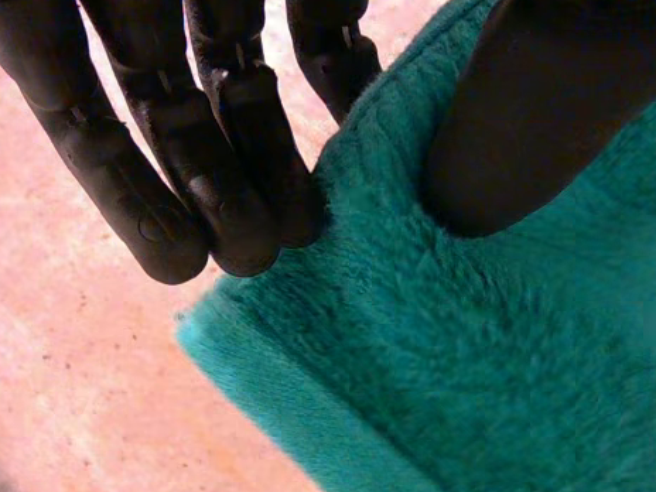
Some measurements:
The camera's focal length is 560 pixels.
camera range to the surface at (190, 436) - 58cm
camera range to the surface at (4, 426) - 62cm
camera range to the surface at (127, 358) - 62cm
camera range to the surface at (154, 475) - 57cm
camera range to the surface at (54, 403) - 62cm
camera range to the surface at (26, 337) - 65cm
